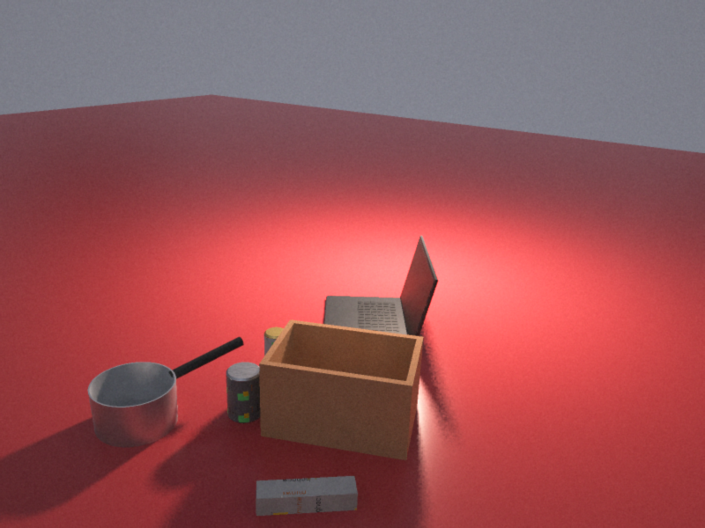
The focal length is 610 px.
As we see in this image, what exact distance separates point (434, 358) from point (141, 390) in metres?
0.712

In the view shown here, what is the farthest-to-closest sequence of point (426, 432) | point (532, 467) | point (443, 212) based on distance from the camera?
point (443, 212) → point (426, 432) → point (532, 467)

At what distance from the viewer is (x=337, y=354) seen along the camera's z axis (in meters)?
1.369

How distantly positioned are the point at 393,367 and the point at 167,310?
76.8 cm

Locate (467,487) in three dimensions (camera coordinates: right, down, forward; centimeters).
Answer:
(21.3, 41.5, 113.7)

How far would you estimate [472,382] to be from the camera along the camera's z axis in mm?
1479

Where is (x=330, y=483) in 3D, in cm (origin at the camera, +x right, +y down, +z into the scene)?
(-3.8, 38.7, 108.0)

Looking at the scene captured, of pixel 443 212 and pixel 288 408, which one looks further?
pixel 443 212

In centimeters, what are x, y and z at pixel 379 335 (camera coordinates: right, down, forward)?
(5.8, 15.6, 133.1)

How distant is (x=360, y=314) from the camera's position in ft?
5.825

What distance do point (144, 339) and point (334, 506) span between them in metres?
0.790

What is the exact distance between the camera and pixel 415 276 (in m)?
1.745

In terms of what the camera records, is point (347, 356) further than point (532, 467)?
Yes

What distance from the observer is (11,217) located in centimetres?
253.5

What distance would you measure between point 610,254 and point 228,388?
169.7cm

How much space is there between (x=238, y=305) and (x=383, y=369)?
63.4cm

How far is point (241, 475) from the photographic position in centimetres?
114.6

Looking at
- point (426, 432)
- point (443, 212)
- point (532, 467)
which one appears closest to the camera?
point (532, 467)

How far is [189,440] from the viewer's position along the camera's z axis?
4.056 feet

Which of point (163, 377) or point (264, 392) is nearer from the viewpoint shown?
point (264, 392)

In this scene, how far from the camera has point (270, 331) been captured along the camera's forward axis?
1400mm

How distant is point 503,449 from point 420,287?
0.522 m

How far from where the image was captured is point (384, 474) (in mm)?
1162
